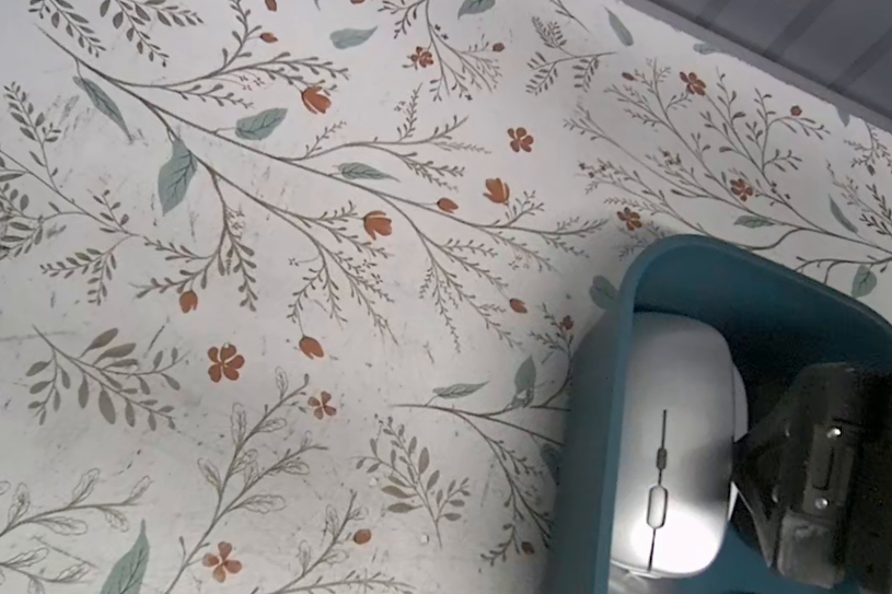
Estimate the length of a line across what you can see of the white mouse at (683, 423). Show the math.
True span: about 11.3 cm
Edges: (672, 577), (692, 319)
Span in the image = sqrt((692 - 672)^2 + (577 - 319)^2) = 259 px
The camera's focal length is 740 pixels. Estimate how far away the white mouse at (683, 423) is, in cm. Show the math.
Depth = focal length * true span / span in the image = 740 * 11.3 / 259 = 32.3 cm
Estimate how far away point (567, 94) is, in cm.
43.3
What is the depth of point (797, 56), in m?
0.528
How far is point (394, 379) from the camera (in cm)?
33.5
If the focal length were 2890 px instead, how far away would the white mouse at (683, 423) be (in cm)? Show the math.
Depth = focal length * true span / span in the image = 2890 * 11.3 / 259 = 126.1 cm
